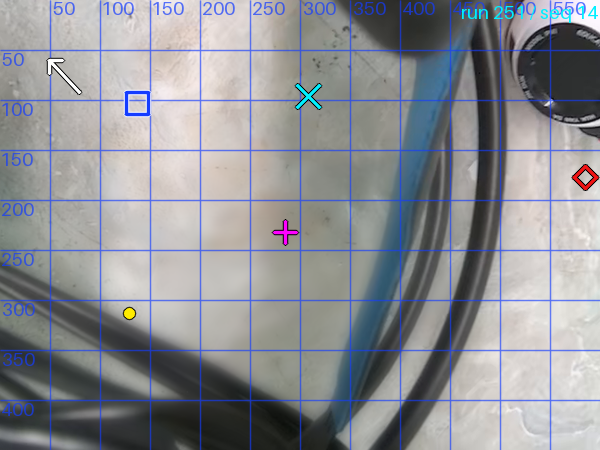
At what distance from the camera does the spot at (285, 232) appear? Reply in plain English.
296mm, roughly.
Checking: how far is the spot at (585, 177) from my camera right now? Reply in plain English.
439mm from the camera.
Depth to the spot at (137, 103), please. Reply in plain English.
Close to 246mm.
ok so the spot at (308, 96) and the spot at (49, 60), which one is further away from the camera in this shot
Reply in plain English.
The spot at (308, 96) is the farther one.
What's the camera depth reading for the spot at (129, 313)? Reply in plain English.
The camera is 261mm from the spot at (129, 313).
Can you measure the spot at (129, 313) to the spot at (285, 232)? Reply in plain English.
Somewhere around 89mm.
